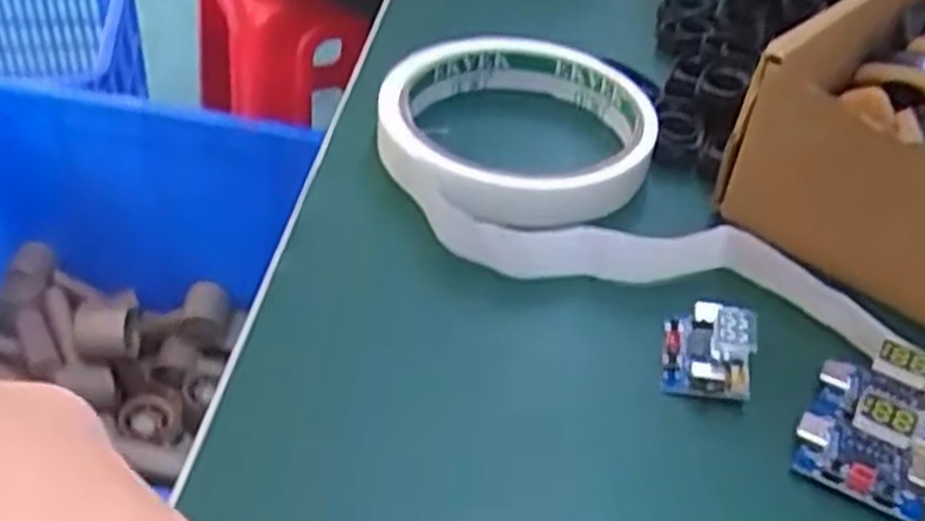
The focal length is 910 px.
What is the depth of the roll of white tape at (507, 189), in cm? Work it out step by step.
Endpoints: (376, 130), (659, 130)
Real size ≈ 9.4 cm
Apparent size = 659 - 376 = 283 px
Depth = focal length · real size / apparent size = 910 · 9.4 / 283 = 30.2 cm
